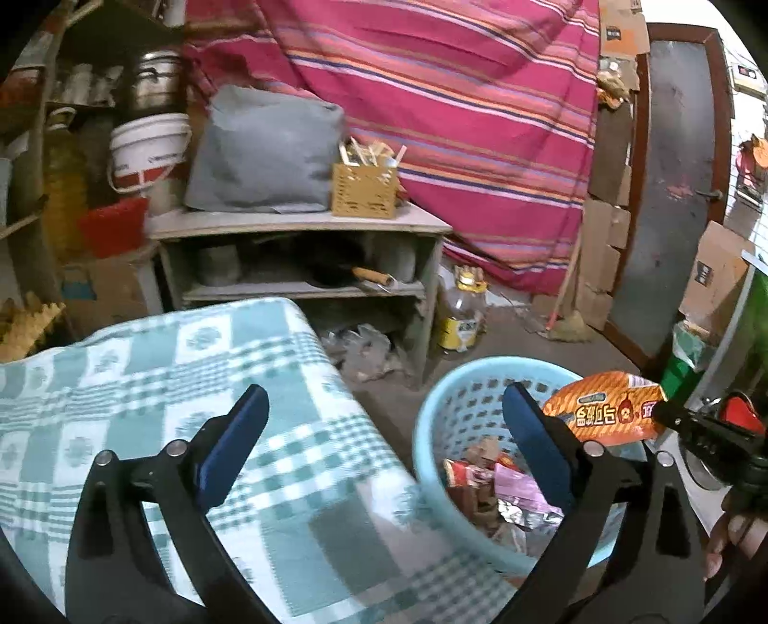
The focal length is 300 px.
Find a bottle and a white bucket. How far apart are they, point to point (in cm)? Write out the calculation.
Bottle: pixel (462, 323), depth ≈ 106.7 cm
White bucket: pixel (163, 146), depth ≈ 61.7 cm
Offset in the image plane ≈ 110.7 cm
Depth offset = 106.7 − 61.7 = 45.0 cm
Straight-line distance = √(offset in the image plane² + depth offset²) = √(110.7² + 45.0²) = 119.5 cm
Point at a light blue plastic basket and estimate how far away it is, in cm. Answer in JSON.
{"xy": [462, 408], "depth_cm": 32.0}
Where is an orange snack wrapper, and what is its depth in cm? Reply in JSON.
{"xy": [606, 408], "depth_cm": 17.6}
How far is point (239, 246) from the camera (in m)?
0.78
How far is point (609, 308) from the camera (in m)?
1.30
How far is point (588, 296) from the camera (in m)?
1.38
